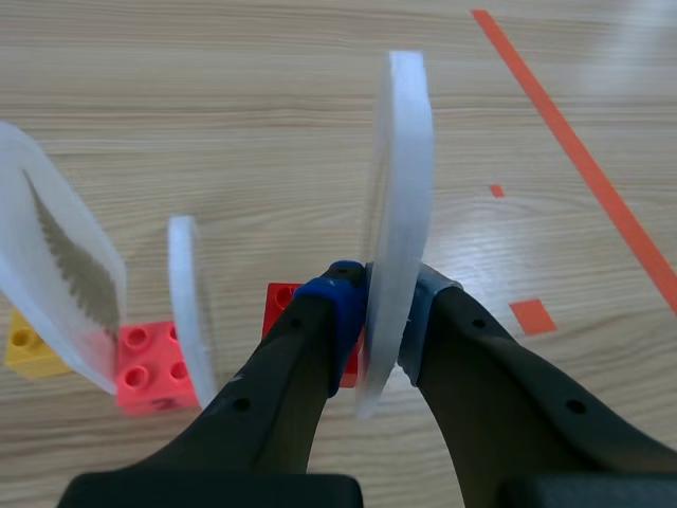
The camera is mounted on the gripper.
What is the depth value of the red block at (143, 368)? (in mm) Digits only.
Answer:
156
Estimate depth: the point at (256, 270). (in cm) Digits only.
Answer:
21.8
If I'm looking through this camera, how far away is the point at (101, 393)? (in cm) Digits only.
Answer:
17.6
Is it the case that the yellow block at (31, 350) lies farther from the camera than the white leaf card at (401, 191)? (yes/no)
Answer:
yes
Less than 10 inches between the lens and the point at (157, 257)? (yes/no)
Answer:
yes
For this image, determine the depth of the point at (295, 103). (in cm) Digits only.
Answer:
29.3
